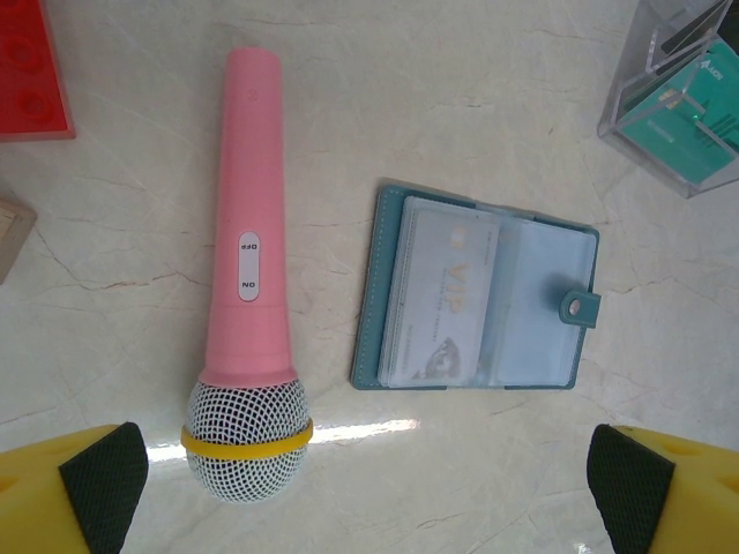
Q: If you cut the picture in two and binned the half with the teal box at [684, 132], which half, left or right, did you bin? Format: JSON
A: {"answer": "right"}
Q: If the gripper's lateral error is its position minus the white VIP card at [445, 276]'s, with rightward positive in the camera view, is that error negative or positive? Format: JSON
A: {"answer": "negative"}
